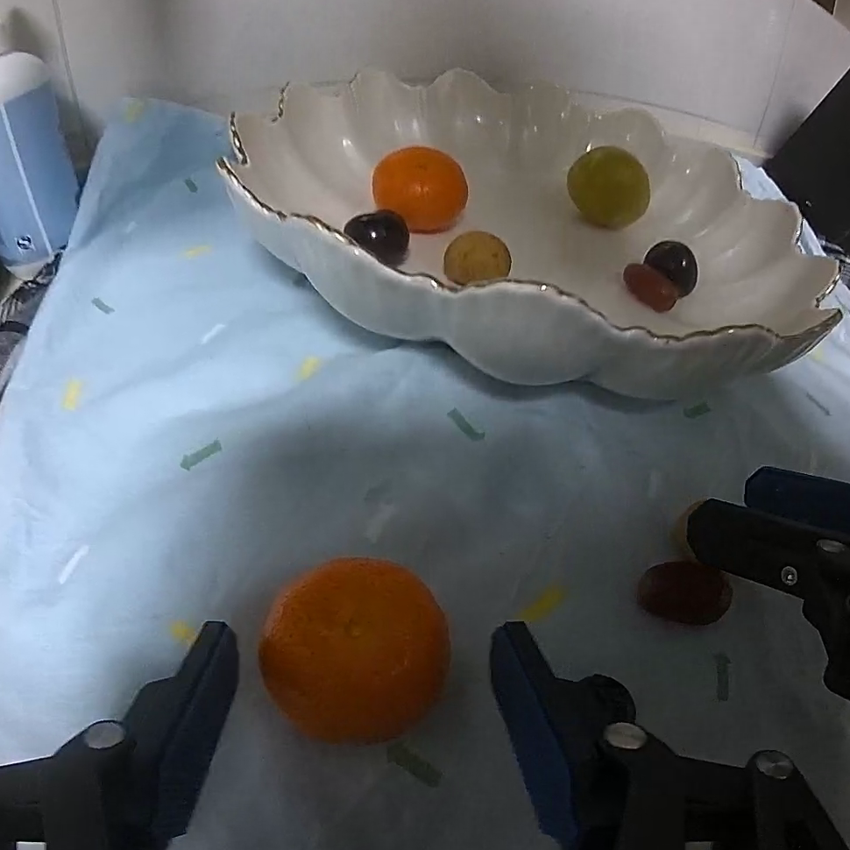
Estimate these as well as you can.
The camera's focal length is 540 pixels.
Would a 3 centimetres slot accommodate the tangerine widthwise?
Nope.
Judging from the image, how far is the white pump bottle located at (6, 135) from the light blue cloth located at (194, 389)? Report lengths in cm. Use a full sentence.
The distance from the white pump bottle to the light blue cloth is 17.7 centimetres.
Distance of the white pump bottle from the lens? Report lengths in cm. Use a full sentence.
The estimated depth of the white pump bottle from the camera is 17.5 centimetres.
